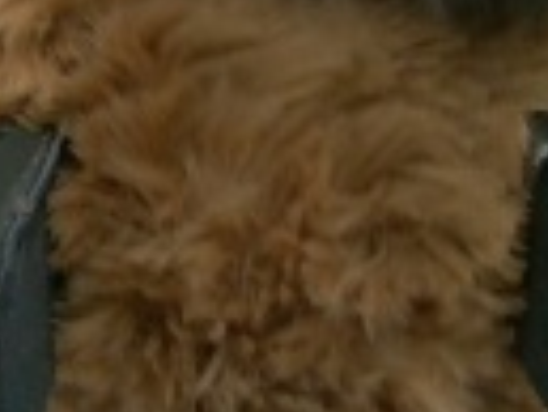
Measured from the camera, the surface at (227, 133) is 9.1 cm away.
The 3D distance between the brown fur at (257, 222) and the surface at (286, 91) comes to 1.6 cm.
The estimated depth of the brown fur at (257, 222) from the camera is 9.9 cm.
